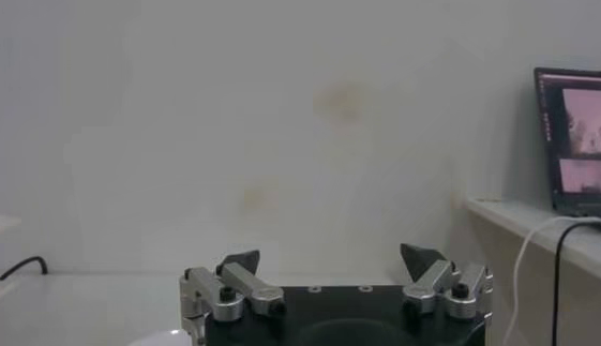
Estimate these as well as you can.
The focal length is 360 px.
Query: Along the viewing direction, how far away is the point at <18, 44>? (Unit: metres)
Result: 0.560 m
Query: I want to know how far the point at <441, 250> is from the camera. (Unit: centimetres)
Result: 66.0 cm
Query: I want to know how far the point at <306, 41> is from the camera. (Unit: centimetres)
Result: 58.0 cm
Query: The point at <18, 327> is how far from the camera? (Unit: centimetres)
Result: 48.8 cm
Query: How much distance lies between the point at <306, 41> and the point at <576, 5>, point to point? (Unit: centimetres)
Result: 48.0 cm
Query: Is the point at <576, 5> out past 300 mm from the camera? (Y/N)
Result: Y
